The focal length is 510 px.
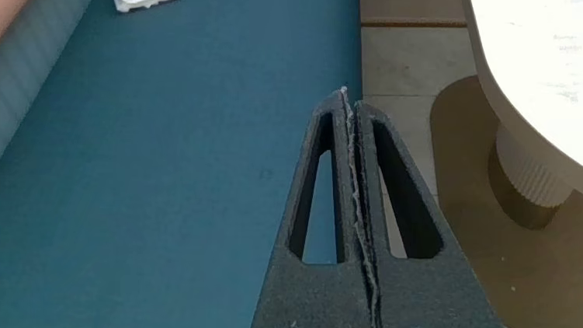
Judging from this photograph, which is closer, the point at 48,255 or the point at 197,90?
the point at 48,255

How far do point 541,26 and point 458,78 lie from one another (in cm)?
125.3

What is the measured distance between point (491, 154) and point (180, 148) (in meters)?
0.88

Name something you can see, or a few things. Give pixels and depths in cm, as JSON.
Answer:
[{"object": "bench", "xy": [175, 156], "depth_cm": 77.8}]

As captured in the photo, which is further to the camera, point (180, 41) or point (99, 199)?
point (180, 41)

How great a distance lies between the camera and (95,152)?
2.617 feet

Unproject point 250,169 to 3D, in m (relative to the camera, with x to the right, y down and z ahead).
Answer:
(-0.060, 0.007, 0.750)

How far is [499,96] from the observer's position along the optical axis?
0.36 m

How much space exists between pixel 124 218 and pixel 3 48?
0.38 metres

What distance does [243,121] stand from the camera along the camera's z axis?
2.662ft

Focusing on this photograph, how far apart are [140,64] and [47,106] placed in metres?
0.17

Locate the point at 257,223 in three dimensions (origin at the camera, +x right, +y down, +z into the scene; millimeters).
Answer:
(-46, 79, 694)

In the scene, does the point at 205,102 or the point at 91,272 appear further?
the point at 205,102

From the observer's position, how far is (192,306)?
0.63 meters

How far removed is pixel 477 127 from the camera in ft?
4.59

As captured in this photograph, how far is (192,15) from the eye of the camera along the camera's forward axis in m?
1.00

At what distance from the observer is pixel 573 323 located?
1.06 meters

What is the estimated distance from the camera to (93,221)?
28.31 inches
